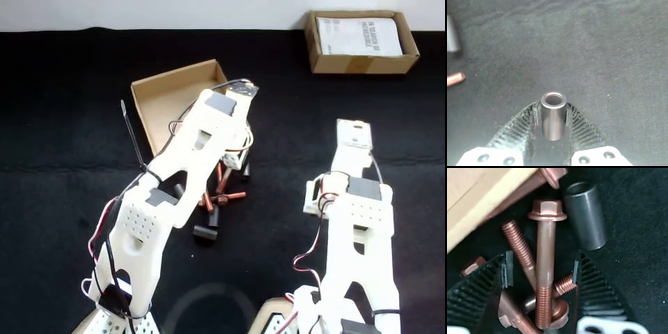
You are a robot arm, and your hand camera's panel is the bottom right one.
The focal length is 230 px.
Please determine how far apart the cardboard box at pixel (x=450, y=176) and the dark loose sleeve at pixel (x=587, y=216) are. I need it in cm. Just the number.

7.3

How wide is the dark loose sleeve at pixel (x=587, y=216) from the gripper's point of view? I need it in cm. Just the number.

1.8

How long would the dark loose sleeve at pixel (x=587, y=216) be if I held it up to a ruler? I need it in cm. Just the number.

3.9

